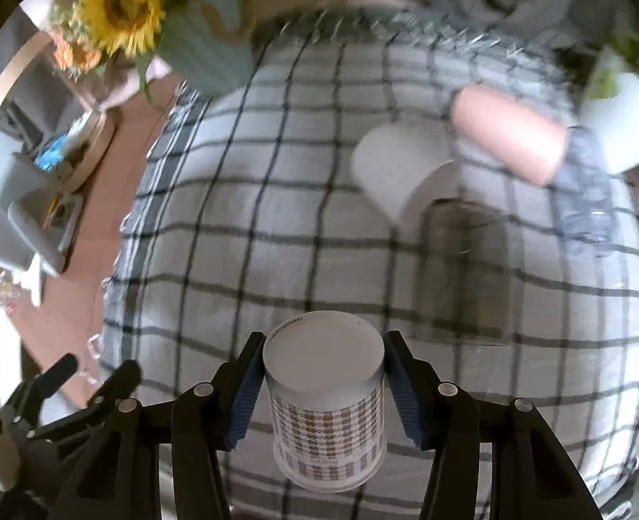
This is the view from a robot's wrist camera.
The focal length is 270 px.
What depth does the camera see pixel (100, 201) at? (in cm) ~30.8 cm
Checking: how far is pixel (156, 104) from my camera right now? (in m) ~0.352 m
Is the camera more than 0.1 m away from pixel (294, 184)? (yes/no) yes
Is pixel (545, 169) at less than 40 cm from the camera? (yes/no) yes
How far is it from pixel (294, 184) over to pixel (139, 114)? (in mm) ~379 mm
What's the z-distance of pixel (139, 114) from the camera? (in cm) ~35.6 cm
